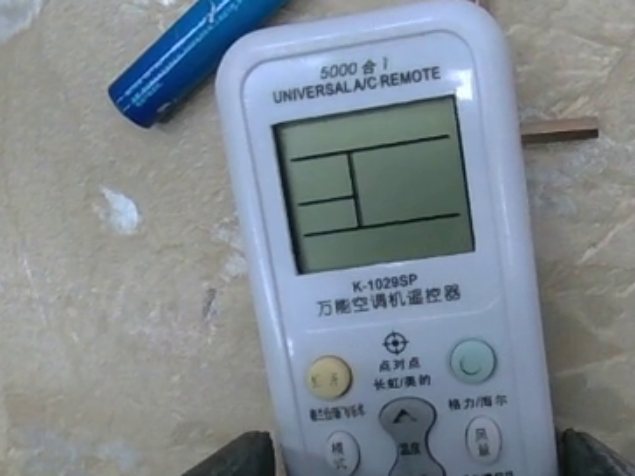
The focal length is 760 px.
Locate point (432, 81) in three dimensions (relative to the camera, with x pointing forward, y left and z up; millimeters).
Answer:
(120, -18, 24)

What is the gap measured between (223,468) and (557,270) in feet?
0.233

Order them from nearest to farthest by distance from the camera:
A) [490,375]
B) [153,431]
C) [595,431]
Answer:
[490,375] < [595,431] < [153,431]

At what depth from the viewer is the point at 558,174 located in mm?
139

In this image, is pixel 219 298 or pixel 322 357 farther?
pixel 219 298

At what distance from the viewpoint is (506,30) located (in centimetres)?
13.9

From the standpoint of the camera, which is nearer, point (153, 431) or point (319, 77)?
point (319, 77)

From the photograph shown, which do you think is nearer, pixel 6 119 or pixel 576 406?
pixel 576 406

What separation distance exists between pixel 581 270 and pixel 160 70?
86mm

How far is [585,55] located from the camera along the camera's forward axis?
0.136 metres

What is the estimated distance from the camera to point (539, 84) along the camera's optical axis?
0.454 ft

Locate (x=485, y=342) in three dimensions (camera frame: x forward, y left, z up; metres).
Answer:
(0.121, -0.027, -0.017)

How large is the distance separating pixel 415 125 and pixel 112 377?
87mm

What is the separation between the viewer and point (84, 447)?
6.66 inches

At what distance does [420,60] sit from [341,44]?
0.042 ft

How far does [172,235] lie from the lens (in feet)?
0.522

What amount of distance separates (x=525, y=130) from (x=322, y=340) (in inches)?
2.09

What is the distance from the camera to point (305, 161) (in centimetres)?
12.6

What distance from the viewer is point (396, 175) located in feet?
0.402

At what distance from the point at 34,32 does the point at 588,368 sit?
4.98 inches

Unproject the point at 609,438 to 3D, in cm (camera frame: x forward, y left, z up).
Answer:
(14.1, -5.8, -3.9)

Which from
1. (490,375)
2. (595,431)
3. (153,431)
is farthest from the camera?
(153,431)

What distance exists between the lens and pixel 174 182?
158 millimetres
